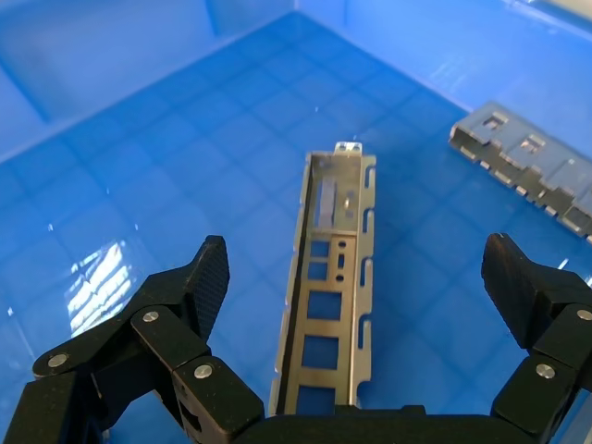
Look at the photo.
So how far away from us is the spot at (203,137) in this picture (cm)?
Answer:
24.8
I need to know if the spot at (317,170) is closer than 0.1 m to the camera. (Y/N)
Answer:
N
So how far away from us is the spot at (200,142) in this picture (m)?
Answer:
0.246
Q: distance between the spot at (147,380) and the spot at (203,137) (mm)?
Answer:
168
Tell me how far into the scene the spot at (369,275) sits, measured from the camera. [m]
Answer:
0.161
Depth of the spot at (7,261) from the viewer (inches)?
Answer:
8.4
